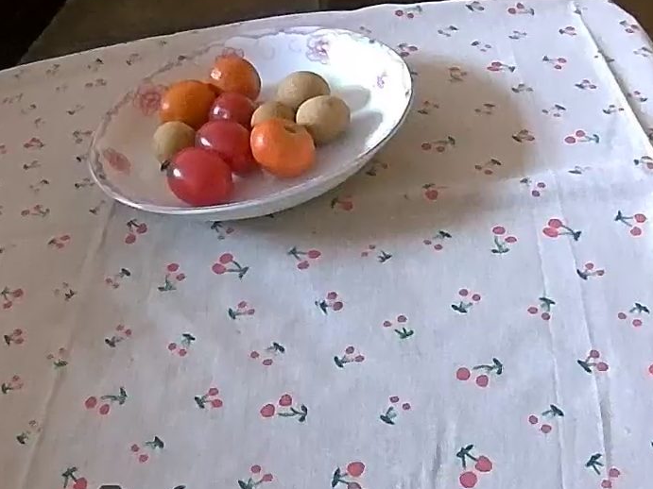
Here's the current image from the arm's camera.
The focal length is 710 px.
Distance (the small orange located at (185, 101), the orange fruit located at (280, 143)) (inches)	3
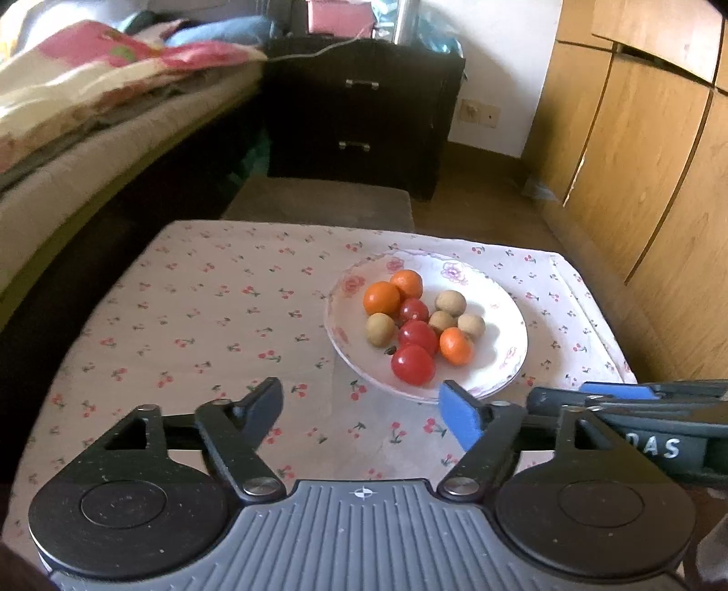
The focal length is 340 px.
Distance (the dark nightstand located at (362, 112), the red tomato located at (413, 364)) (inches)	35
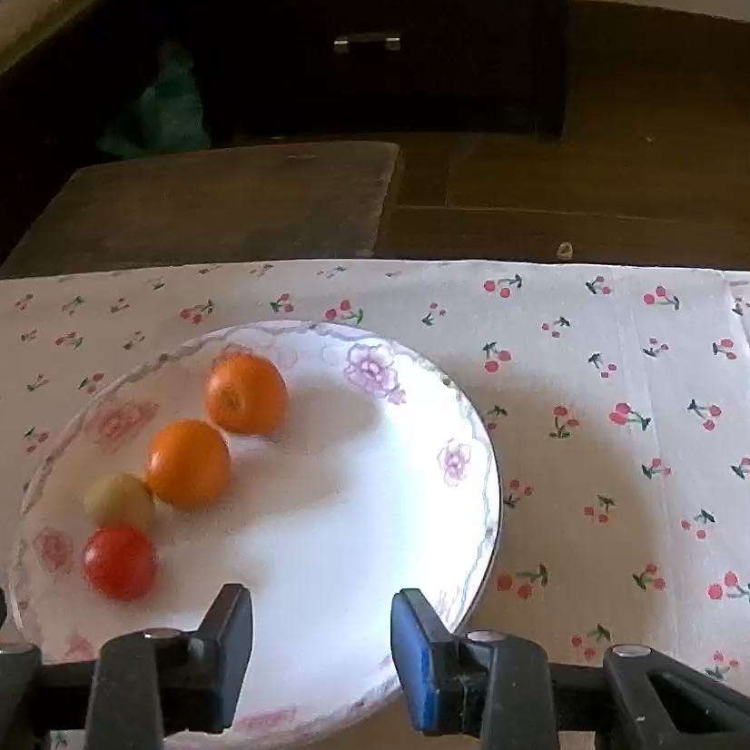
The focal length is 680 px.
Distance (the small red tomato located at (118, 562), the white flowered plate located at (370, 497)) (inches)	4
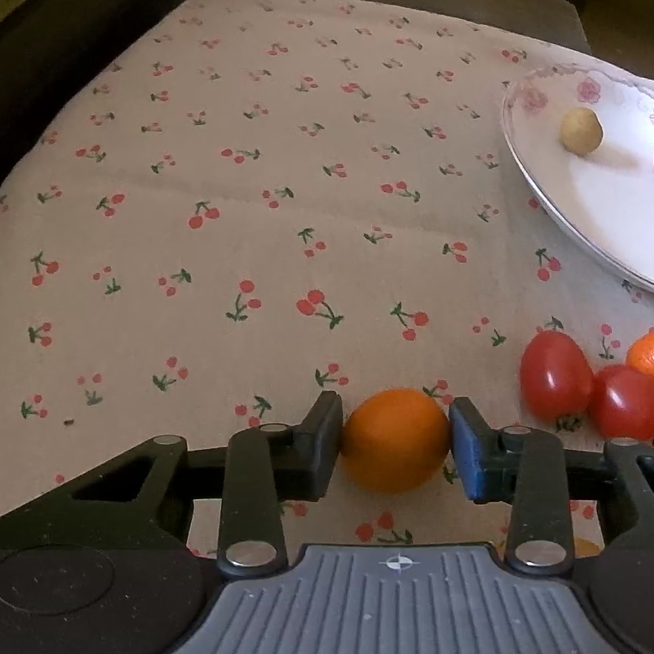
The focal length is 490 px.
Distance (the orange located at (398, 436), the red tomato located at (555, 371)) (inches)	3
